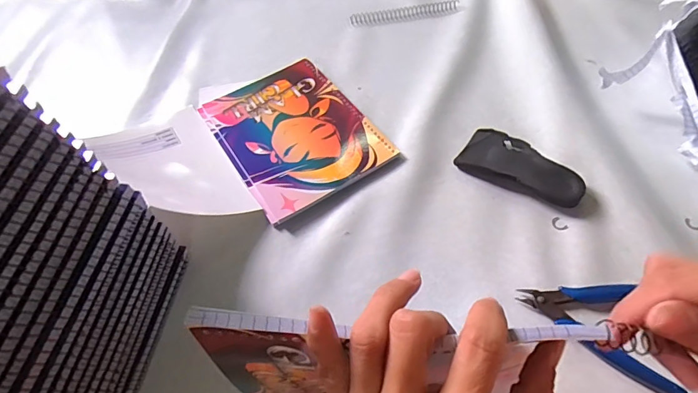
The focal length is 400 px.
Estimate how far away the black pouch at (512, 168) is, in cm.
40.2
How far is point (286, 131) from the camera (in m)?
0.443
